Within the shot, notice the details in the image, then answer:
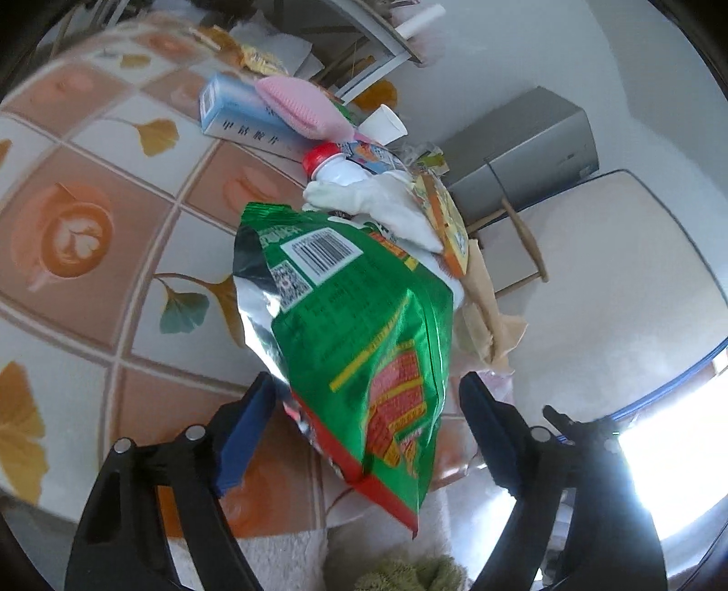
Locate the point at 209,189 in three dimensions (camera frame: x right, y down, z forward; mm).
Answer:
(-106, -80, 158)

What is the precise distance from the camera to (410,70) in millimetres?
1443

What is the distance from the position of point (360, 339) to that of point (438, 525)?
236 mm

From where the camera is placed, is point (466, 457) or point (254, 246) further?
point (466, 457)

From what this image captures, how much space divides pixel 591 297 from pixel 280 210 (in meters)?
1.617

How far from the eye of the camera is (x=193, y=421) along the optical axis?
0.320 feet

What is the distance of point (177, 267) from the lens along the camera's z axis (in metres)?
0.121

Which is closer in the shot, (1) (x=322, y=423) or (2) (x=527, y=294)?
(1) (x=322, y=423)

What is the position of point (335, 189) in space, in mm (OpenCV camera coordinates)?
(-22, -88, 198)

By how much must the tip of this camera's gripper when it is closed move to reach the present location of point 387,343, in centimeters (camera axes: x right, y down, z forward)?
(1.2, -1.6, 0.9)

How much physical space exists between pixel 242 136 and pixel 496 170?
184.7cm

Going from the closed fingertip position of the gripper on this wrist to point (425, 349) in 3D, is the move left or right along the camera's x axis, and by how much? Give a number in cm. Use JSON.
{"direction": "right", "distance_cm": 3.8}

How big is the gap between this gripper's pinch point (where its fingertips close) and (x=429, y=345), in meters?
0.061

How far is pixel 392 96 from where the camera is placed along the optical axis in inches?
56.06

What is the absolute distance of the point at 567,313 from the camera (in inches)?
47.81

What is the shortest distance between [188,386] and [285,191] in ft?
0.592

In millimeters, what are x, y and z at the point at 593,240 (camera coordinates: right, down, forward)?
(1372, -398, 1231)

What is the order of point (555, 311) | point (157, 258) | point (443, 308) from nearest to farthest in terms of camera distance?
point (157, 258) → point (443, 308) → point (555, 311)

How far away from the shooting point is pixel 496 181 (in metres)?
1.630

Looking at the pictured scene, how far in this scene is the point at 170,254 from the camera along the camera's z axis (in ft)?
0.394

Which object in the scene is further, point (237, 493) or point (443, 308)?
point (443, 308)

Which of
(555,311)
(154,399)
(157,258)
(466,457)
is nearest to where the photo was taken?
(154,399)

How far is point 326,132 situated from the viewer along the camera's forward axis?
0.214 metres

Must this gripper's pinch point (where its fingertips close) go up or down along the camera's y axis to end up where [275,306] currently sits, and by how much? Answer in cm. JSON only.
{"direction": "up", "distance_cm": 3.5}

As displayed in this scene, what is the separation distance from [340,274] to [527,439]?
103mm

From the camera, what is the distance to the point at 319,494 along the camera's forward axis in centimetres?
12.3

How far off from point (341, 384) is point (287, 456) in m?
0.051
